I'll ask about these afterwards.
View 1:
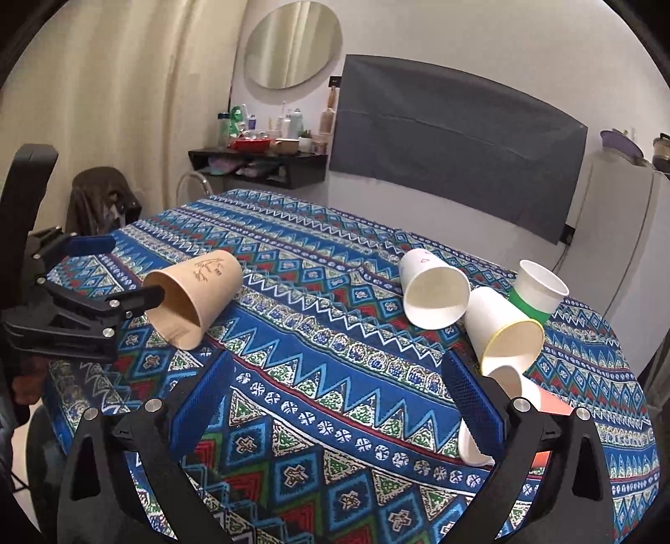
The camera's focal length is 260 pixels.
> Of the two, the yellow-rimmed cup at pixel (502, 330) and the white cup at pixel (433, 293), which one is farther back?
The white cup is further.
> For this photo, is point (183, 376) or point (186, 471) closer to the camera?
Point (186, 471), I think.
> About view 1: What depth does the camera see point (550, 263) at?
Estimated at 888 mm.
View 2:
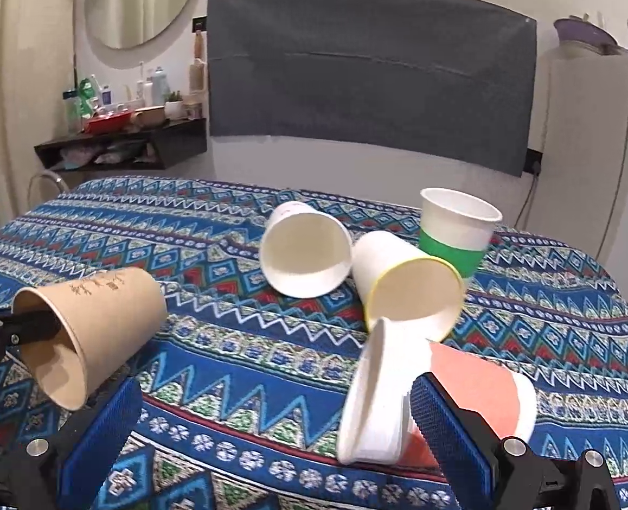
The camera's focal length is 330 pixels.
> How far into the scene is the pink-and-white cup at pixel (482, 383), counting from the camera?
Looks like 131 mm.
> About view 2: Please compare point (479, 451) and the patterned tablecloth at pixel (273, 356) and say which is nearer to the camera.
Point (479, 451) is closer.
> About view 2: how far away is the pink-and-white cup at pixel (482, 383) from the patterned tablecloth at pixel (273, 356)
Around 135 mm.
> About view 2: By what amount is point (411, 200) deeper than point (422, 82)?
That's about 187 mm.
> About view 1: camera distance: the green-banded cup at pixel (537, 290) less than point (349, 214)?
yes
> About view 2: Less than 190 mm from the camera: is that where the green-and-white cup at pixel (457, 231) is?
no
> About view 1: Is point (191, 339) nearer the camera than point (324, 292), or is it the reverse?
That's point (191, 339).
